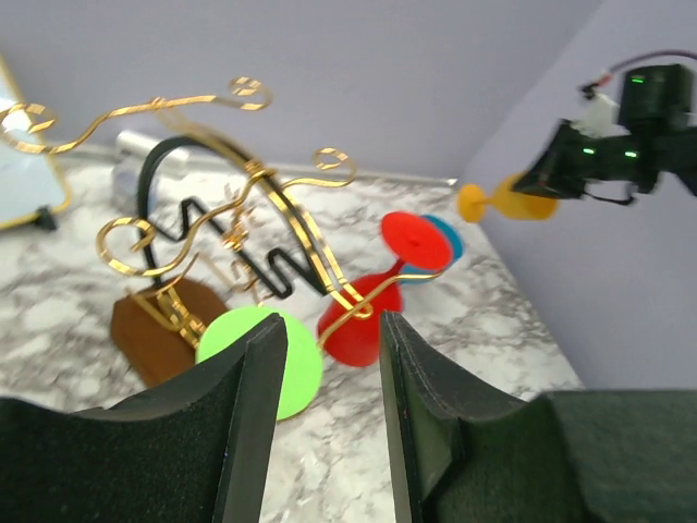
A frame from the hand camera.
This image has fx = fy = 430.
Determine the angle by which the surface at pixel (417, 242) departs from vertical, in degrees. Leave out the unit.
85
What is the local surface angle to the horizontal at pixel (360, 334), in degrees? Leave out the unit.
76
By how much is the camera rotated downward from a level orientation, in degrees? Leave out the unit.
43
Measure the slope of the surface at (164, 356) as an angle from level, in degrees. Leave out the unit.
1
